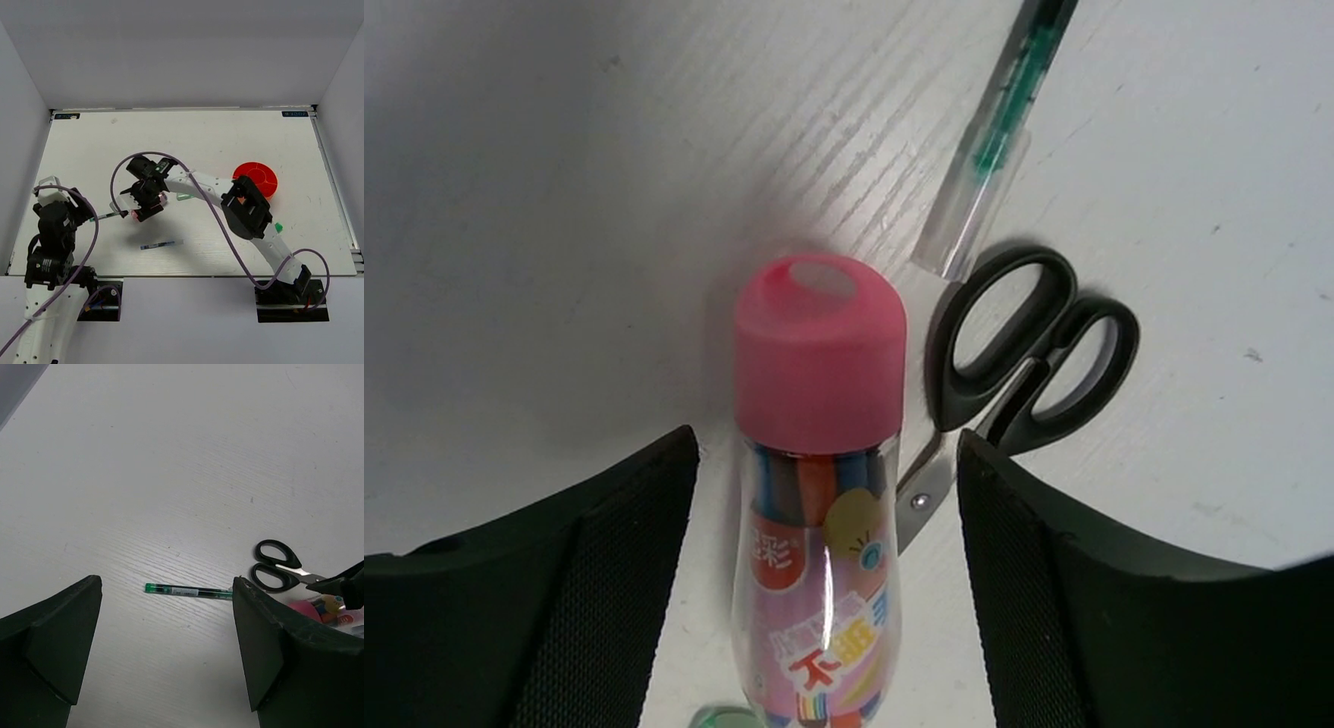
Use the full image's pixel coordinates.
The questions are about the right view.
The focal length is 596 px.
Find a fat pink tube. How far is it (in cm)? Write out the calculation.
Pixel: (819, 592)
Endpoints: (742, 490), (895, 491)
Size in pixels = √((895 − 742)² + (491 − 490)²) = 153 px
Actual size ≈ 4.0 cm
Distance = focal length × actual size ÷ size in pixels = 596 × 4.0 ÷ 153 = 15.6 cm
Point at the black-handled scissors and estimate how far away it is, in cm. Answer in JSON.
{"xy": [1031, 356], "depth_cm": 18.1}
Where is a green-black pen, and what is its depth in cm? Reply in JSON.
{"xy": [997, 137], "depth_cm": 15.3}
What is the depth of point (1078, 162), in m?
0.166
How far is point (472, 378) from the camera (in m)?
0.152
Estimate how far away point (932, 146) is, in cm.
15.5
